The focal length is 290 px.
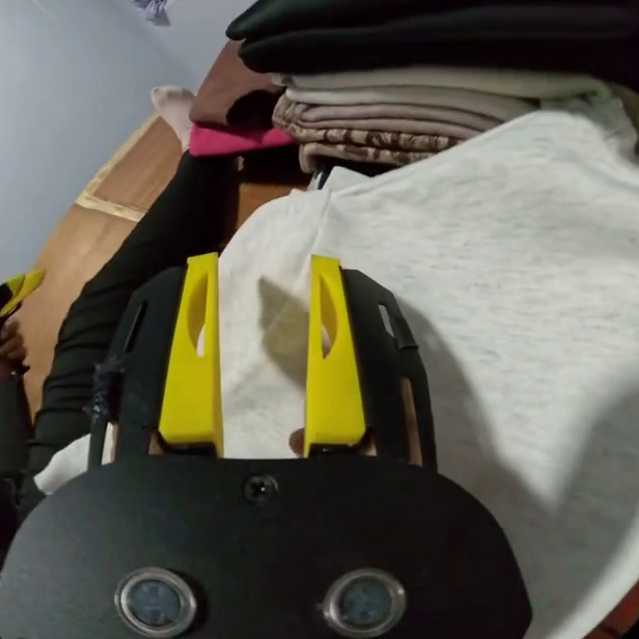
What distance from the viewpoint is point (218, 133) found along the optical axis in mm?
419

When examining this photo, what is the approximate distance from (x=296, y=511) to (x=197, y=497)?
1.8cm

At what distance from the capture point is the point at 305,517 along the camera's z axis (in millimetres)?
48

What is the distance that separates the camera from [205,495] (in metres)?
0.047

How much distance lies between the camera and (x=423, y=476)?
57mm

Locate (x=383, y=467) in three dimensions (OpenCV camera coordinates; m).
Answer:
(0.014, 0.031, 0.057)

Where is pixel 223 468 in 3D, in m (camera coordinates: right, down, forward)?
(-0.018, 0.030, 0.052)

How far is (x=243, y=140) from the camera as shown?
411 millimetres

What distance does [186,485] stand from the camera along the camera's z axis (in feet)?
0.156

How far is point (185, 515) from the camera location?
0.044 metres

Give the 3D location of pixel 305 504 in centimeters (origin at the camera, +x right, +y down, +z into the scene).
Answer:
(-0.1, 3.5, 5.0)

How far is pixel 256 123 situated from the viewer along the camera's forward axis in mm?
390

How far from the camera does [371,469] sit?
57mm
